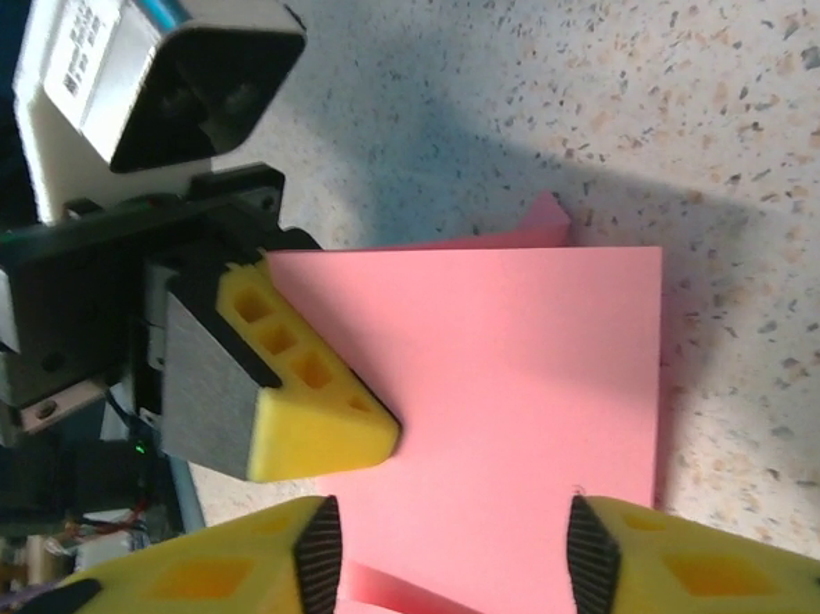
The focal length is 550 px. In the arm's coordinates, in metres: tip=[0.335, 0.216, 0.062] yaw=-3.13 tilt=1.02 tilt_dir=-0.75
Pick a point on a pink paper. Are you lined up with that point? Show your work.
Pink paper: at (514, 358)
Where the gripper would land if lowered vertically: (598, 496)
Error right in the image ≈ -0.009 m
Error up in the image ≈ 0.031 m
Image right, in the arm's axes = (cos(yaw), sin(yaw)) = (cos(-3.13), sin(-3.13)) = (-1.000, -0.012)
Image up, in the arm's axes = (-sin(yaw), cos(yaw)) = (0.012, -1.000)
Move = error right × image right + error up × image up = -0.009 × (-1.000, -0.012) + 0.031 × (0.012, -1.000) = (0.009, -0.031) m
New position = tip + move = (0.335, 0.216) + (0.009, -0.031) = (0.344, 0.185) m
Distance to move = √(0.009² + (-0.031)²) = 0.032 m
Lined up (within 0.02 m)? 0.032 ≥ 0.02, so no
